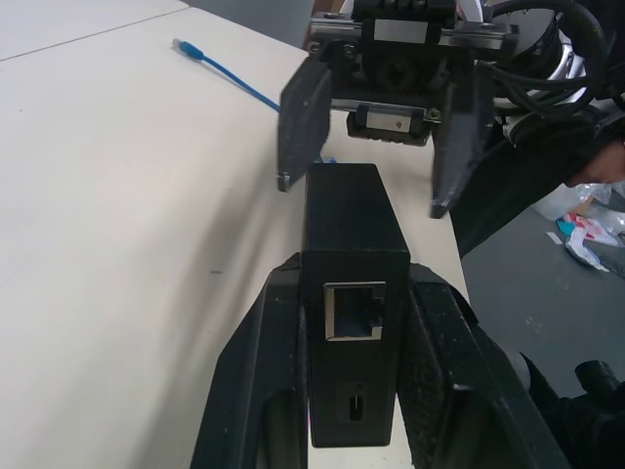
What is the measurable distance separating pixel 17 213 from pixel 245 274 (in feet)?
0.412

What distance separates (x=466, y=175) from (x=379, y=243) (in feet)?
0.159

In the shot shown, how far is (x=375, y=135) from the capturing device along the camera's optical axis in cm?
16.8

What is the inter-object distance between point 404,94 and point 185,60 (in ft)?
1.156

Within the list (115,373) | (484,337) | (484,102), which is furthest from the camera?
(115,373)

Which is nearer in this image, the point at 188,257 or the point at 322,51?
the point at 322,51

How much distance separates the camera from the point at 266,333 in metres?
0.065

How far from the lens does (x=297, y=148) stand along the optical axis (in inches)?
4.53

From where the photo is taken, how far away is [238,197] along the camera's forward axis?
0.280m

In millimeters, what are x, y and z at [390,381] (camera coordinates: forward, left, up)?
(80, -16, -30)

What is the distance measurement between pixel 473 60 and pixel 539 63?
0.530ft

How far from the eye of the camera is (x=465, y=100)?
0.124 metres

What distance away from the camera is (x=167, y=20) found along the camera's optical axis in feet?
1.637

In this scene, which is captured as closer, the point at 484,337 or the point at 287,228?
the point at 484,337

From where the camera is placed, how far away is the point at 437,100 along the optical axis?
0.507 feet

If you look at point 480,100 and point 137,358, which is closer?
point 480,100

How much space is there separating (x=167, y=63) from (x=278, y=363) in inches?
16.71

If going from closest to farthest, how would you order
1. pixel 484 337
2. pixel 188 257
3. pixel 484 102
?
pixel 484 337 → pixel 484 102 → pixel 188 257

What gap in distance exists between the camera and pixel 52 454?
0.135 metres

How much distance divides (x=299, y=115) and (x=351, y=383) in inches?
3.15

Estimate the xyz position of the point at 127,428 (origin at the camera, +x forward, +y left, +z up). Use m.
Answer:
(0.151, 0.074, -0.077)

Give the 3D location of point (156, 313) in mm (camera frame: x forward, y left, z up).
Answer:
(190, 77, -38)

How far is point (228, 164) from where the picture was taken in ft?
1.005
